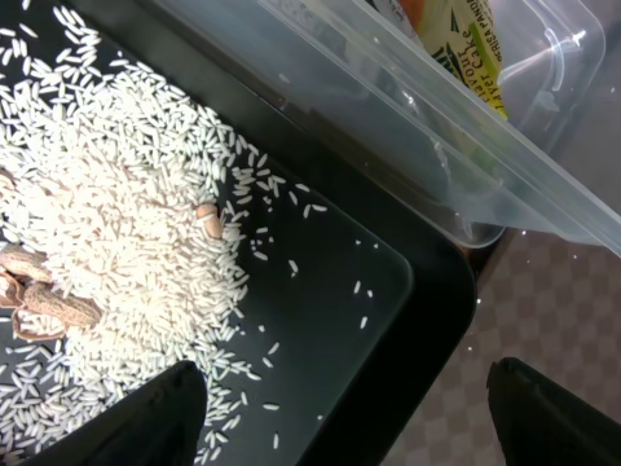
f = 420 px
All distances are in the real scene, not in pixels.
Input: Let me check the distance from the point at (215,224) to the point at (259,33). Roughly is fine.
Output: Approx. 3in.
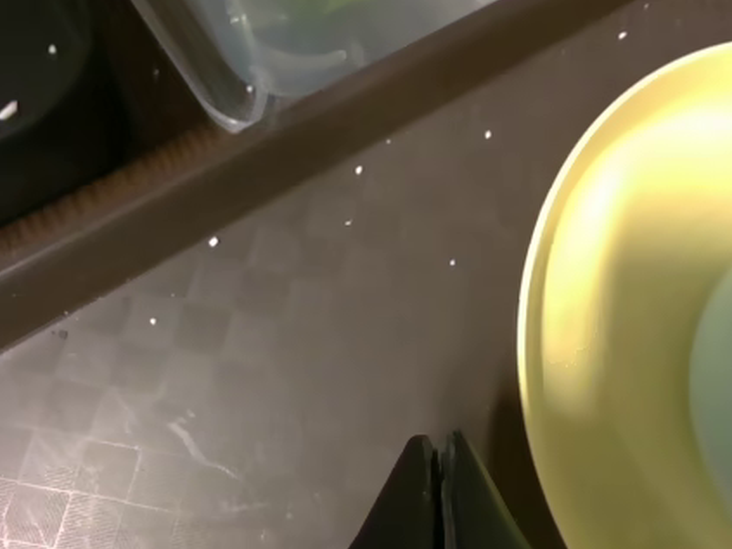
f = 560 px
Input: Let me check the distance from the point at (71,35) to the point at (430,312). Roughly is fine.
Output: Approx. 5in.
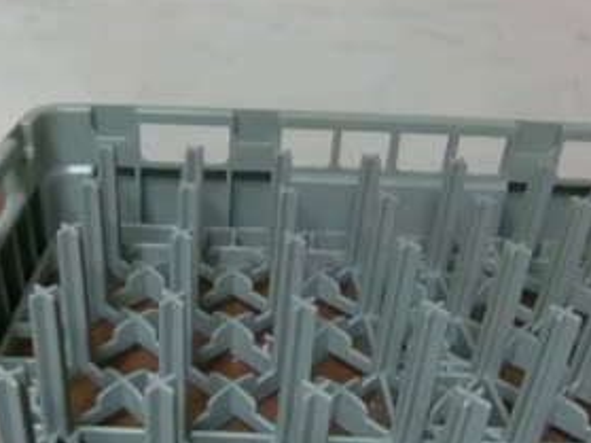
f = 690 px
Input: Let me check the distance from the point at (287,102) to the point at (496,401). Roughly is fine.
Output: Approx. 13in.
